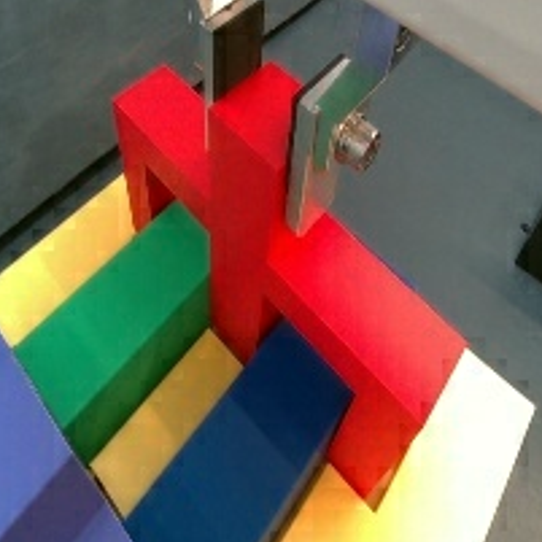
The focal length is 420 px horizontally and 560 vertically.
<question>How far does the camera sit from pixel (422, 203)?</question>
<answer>335 mm.</answer>
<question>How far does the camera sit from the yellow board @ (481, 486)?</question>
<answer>181 mm.</answer>
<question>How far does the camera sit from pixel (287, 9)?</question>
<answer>442 mm.</answer>
